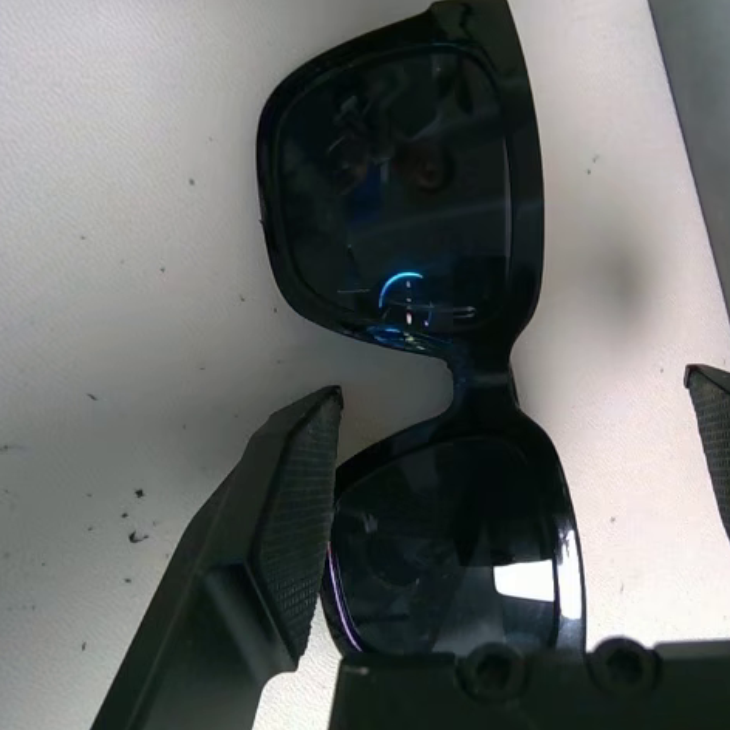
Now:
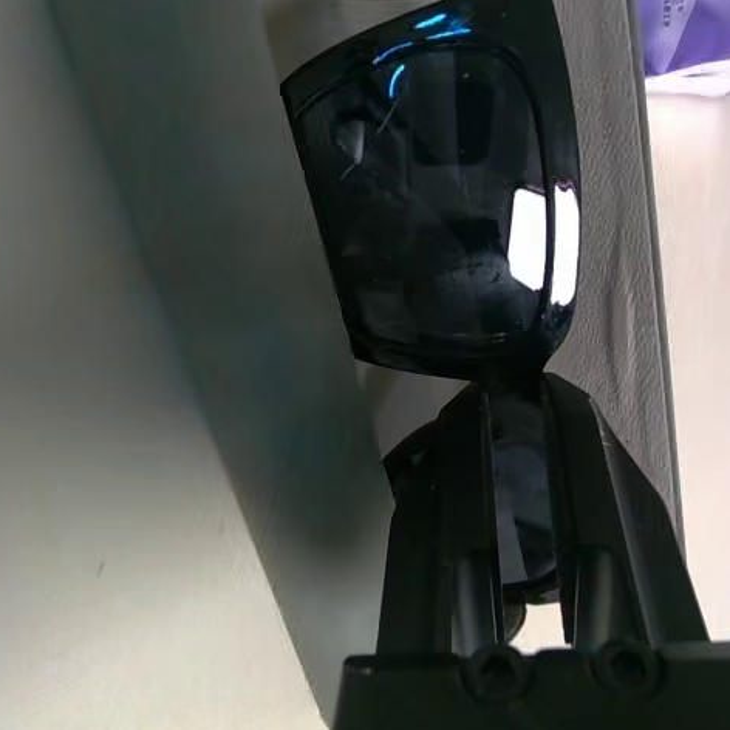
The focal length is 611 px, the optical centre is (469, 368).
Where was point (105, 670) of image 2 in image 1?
[681, 452]
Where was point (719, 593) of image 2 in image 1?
out of view
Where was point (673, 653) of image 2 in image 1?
on the gripper
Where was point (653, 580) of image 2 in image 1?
on the gripper
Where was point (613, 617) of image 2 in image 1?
on the gripper
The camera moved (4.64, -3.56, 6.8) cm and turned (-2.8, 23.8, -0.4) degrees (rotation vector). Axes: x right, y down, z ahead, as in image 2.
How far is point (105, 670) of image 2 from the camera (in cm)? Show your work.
Same point in image 1: (681, 452)
Lens distortion: small
Corrected for the turn = (681, 452) rotated by (2.8, -23.8, 0.4) degrees = (418, 418)
Shift in x = 418 - 105 = 313 px
Pixels from centre = 418 - 469 = -51 px
Depth = (focal length · move right - pixels from centre · move ahead) / shift = (611 · 4.64 - (-51) · 6.8) / 313 = (2835.04 - (-346.8)) / 313 = 3181.84 / 313 = 10.2 cm
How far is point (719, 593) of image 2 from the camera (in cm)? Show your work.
Same point in image 1: out of view, so can't triangulate
Depth ≈ 27.1 cm
